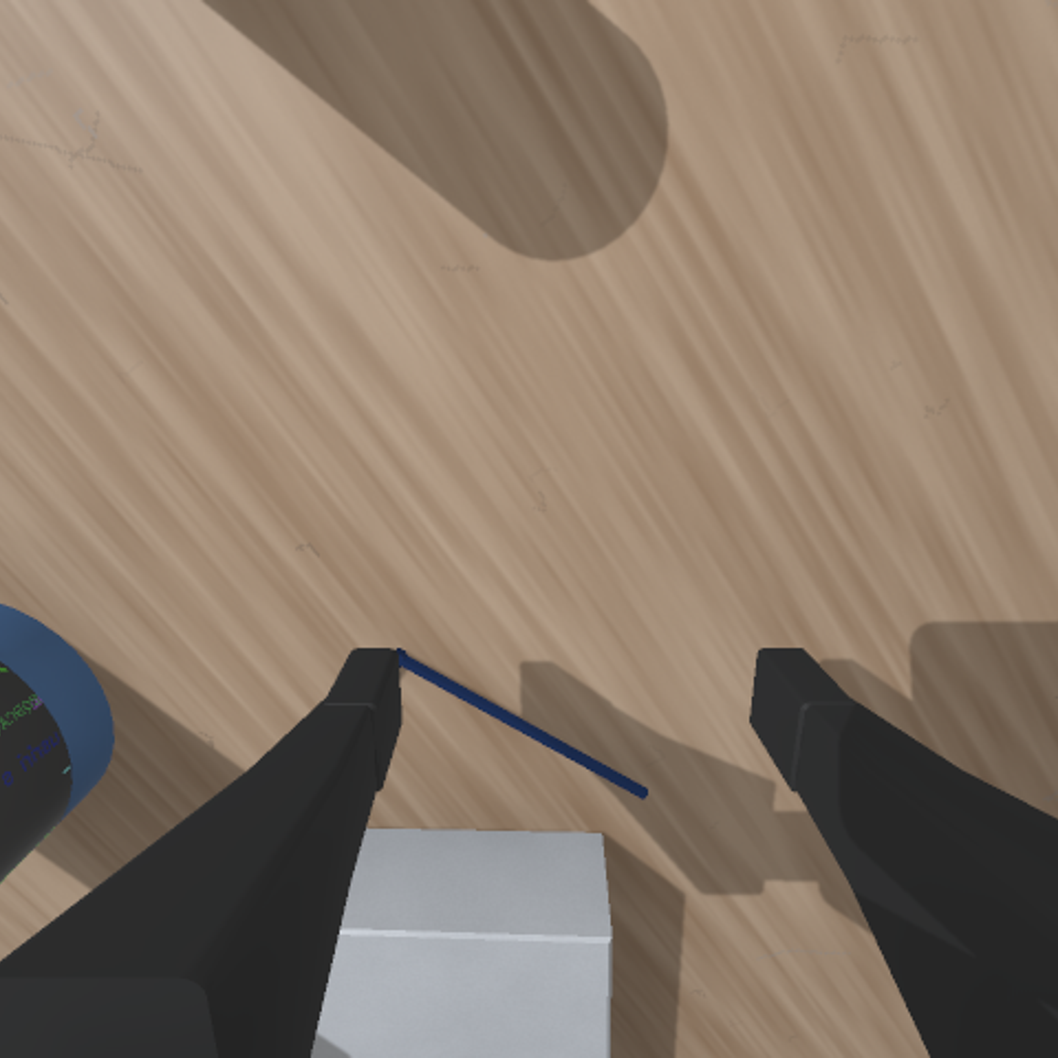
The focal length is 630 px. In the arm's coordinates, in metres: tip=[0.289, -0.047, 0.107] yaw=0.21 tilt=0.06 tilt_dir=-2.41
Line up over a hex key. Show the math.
Hex key: pixel (521, 724)
Going straight down, the gripper lands at: (570, 602)
Gap right in the image ≈ -0.012 m
Gap up in the image ≈ -0.030 m
Image right, in the arm's axes = (cos(yaw), sin(yaw)) = (cos(0.21), sin(0.21)) = (0.978, 0.208)
Image up, in the arm's axes = (-sin(yaw), cos(yaw)) = (-0.208, 0.978)
Move = gap right × image right + gap up × image up = -0.012 × (0.978, 0.208) + (-0.030) × (-0.208, 0.978) = (-0.005, -0.032) m
Goal = tip + move = (0.289, -0.047) + (-0.005, -0.032) = (0.284, -0.079) m
Length of the move = √((-0.005)² + (-0.032)²) = 0.032 m
Lined up before the move (within 0.02 m)? 0.032 ≥ 0.02, so no
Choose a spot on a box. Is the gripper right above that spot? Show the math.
Box: pixel (472, 948)
Going straight down, the gripper lands at: (570, 602)
Gap right in the image ≈ -0.020 m
Gap up in the image ≈ -0.067 m
Image right, in the arm's axes = (cos(yaw), sin(yaw)) = (cos(0.21), sin(0.21)) = (0.978, 0.208)
Image up, in the arm's axes = (-sin(yaw), cos(yaw)) = (-0.208, 0.978)
Move = gap right × image right + gap up × image up = -0.020 × (0.978, 0.208) + (-0.067) × (-0.208, 0.978) = (-0.006, -0.070) m
Goal = tip + move = (0.289, -0.047) + (-0.006, -0.070) = (0.283, -0.117) m
Length of the move = √((-0.006)² + (-0.070)²) = 0.070 m
Lined up (within 0.02 m)? 0.070 ≥ 0.02, so no
